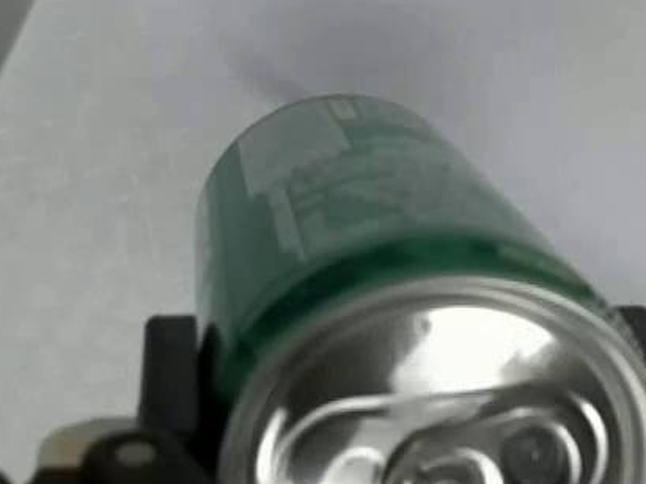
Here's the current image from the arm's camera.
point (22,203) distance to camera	11.2 inches
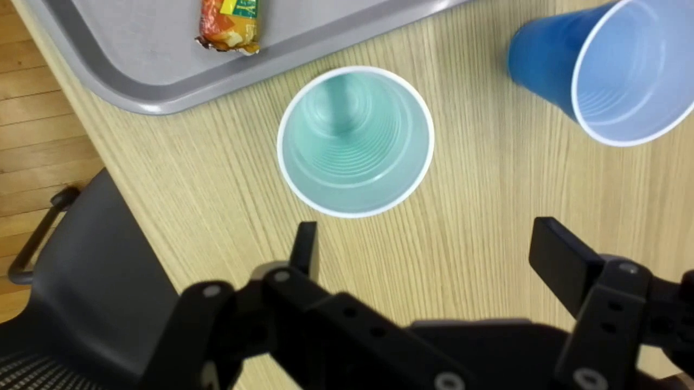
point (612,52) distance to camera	11.8 inches
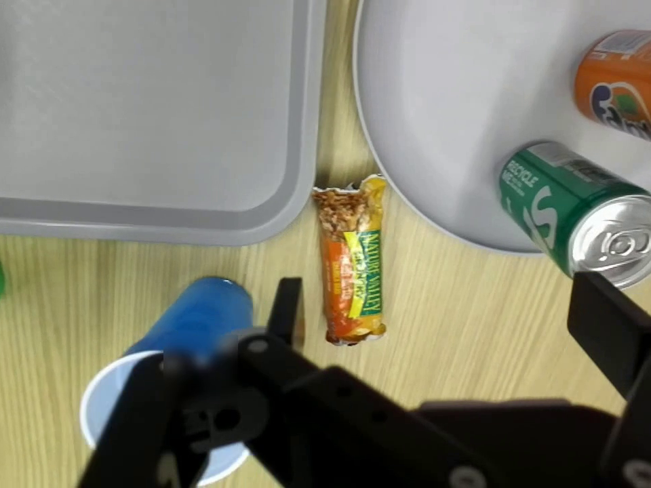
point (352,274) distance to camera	13.3 inches
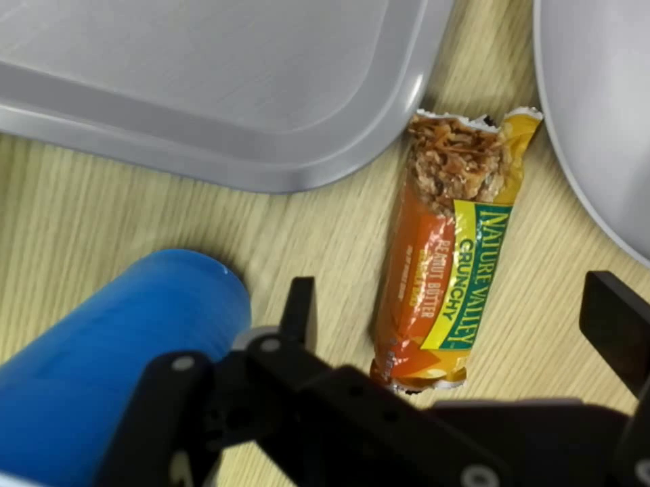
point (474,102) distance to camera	7.5 inches
